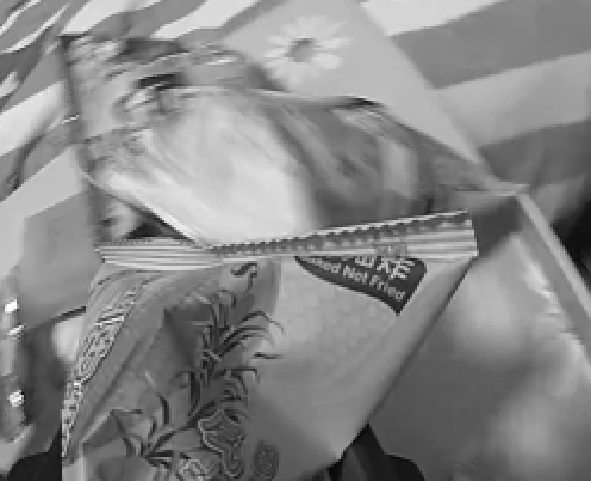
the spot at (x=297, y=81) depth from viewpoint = 29 centimetres
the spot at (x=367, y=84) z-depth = 27 centimetres
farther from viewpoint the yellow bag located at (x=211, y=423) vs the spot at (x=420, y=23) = the spot at (x=420, y=23)
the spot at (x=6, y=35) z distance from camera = 81 centimetres
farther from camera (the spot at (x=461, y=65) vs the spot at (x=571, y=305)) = the spot at (x=461, y=65)
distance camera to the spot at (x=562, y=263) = 17 centimetres
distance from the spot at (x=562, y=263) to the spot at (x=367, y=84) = 15 centimetres
